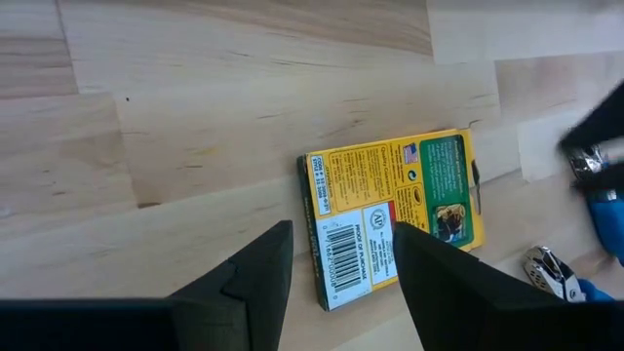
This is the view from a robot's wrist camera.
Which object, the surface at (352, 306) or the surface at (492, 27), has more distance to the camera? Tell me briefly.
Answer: My answer is the surface at (492, 27).
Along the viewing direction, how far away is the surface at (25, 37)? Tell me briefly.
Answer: Somewhere near 10.2 centimeters.
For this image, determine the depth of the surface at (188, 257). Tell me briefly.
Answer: The depth is 12.4 centimeters.
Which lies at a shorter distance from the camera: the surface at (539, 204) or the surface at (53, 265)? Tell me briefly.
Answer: Should be the surface at (53, 265).
